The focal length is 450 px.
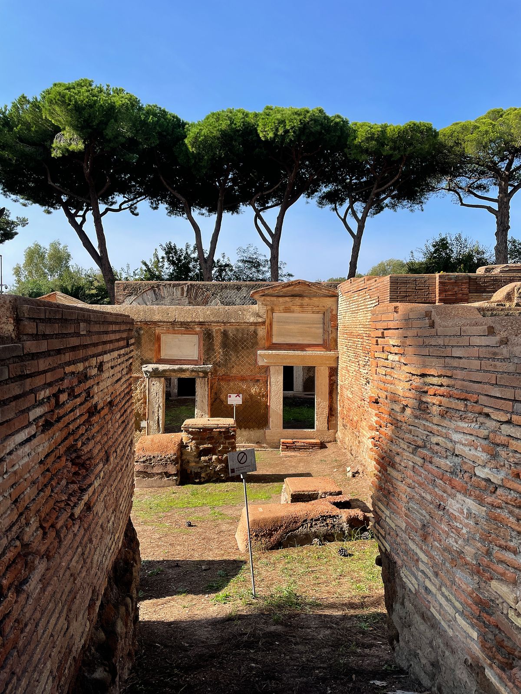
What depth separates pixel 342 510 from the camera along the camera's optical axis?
6609 millimetres

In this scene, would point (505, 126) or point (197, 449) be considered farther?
point (505, 126)

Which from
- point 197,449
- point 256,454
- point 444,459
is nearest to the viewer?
point 444,459

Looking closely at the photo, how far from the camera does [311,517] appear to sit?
6.39m

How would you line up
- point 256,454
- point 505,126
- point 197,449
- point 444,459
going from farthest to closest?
point 505,126
point 256,454
point 197,449
point 444,459

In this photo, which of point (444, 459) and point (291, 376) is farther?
point (291, 376)

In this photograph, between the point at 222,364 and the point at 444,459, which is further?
the point at 222,364

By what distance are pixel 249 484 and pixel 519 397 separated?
7901mm

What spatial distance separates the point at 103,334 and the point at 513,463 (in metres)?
2.84

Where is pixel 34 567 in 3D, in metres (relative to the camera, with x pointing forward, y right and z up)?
(1.90, -0.96, -0.94)

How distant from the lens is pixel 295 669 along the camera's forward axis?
3.66 meters

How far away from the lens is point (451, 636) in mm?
2707

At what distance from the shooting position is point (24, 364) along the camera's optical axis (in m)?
1.85

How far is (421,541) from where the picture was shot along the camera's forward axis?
309cm

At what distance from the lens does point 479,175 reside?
20.8 metres

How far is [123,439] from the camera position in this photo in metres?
4.31

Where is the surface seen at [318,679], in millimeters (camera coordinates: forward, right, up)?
(3520, 453, -2619)

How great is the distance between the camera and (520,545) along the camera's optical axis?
2.12 metres

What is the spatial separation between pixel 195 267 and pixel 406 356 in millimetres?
20527

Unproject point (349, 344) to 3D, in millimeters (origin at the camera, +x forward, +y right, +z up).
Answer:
(10945, 2187, 69)

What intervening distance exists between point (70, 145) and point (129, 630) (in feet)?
62.4

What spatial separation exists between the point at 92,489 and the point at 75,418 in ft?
1.87

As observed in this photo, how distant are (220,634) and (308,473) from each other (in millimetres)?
6170
